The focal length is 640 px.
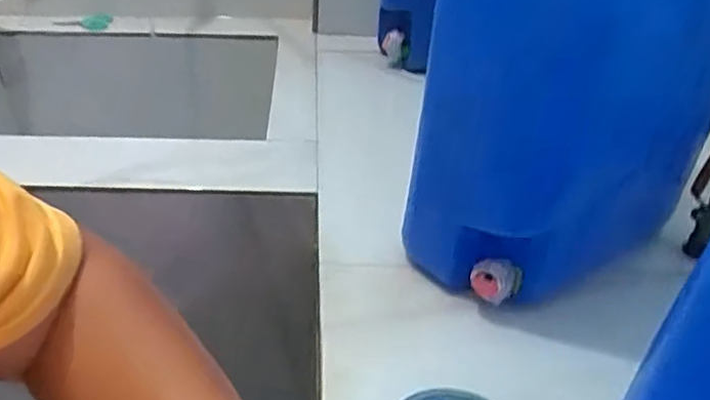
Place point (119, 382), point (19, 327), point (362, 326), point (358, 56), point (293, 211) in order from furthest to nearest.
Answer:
point (358, 56), point (293, 211), point (362, 326), point (119, 382), point (19, 327)

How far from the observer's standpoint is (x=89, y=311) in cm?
33.8

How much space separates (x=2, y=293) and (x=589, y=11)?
0.492 metres

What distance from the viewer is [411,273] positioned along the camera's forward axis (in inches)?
28.54

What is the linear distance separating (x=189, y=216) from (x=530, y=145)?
0.457 m

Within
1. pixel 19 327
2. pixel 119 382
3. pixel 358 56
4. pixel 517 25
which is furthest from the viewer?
pixel 358 56

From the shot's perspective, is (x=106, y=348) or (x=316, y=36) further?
(x=316, y=36)

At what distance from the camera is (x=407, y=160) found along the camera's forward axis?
4.227ft

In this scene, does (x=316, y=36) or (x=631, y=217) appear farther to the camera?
(x=316, y=36)

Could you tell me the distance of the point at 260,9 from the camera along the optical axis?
1.438 meters

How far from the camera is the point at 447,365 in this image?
61.8 centimetres

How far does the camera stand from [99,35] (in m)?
1.311

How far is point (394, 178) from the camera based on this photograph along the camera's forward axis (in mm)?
1306

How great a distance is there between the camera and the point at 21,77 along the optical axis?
1309 mm

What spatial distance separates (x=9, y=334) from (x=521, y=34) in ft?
1.584

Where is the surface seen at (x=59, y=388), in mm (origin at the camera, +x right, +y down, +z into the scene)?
(-162, 103, 332)

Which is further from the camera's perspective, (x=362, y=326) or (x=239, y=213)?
(x=239, y=213)

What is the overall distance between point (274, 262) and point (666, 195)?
1.607 feet

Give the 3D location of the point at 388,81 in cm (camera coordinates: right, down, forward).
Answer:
(5.8, -21.5, 122.1)

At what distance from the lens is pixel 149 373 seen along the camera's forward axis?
32.4 cm

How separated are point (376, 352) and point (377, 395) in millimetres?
52

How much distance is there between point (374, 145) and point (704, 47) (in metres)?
0.786

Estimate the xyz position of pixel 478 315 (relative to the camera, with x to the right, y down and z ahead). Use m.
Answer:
(0.126, 0.120, 0.680)
